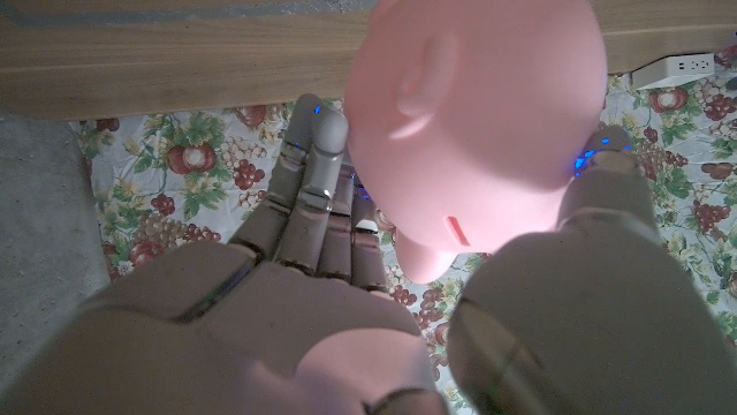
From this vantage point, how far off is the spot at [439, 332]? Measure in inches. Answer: about 23.3 inches
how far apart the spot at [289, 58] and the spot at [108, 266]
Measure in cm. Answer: about 53.7 centimetres
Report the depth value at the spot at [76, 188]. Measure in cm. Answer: about 51.4 centimetres
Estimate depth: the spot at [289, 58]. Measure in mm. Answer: about 383 millimetres
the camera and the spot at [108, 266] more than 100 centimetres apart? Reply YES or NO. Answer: NO
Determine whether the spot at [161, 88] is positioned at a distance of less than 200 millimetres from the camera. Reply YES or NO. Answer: NO
